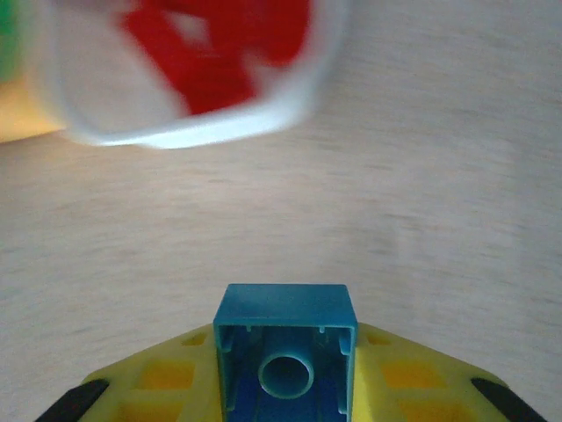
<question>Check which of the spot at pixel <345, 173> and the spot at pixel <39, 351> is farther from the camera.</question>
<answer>The spot at pixel <39, 351>.</answer>
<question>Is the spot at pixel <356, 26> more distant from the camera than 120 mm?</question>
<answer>Yes.</answer>
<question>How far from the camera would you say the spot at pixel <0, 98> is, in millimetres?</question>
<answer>Roughly 191 mm.</answer>
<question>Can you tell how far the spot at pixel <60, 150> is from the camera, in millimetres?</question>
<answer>Roughly 262 mm.</answer>
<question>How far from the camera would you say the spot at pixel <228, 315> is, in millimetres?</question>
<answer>Roughly 81 mm.</answer>
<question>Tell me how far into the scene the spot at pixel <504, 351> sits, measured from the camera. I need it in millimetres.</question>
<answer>Roughly 184 mm.</answer>
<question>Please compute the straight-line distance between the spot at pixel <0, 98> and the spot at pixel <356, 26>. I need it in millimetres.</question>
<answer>Roughly 211 mm.</answer>
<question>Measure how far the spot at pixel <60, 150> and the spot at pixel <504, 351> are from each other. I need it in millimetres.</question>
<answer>Roughly 325 mm.</answer>
